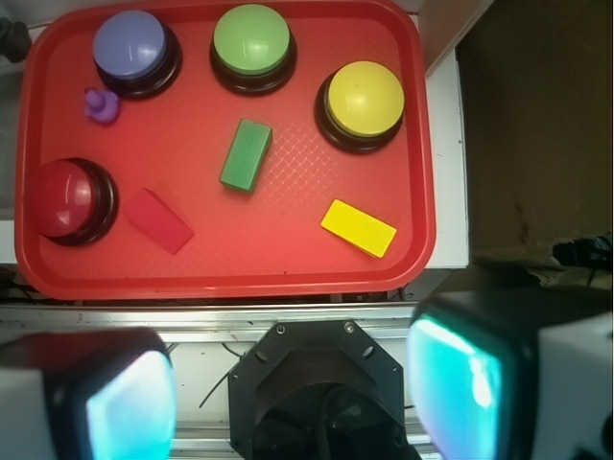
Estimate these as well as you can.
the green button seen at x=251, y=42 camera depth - 282mm.
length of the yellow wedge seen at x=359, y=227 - 65mm.
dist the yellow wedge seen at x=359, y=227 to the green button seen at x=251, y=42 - 197mm.
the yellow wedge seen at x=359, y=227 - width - 31mm.
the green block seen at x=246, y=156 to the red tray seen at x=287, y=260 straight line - 104mm.
